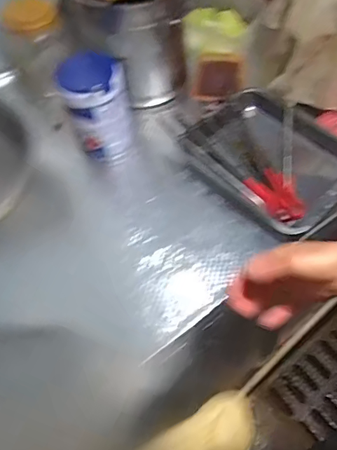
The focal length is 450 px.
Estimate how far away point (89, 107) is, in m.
0.862
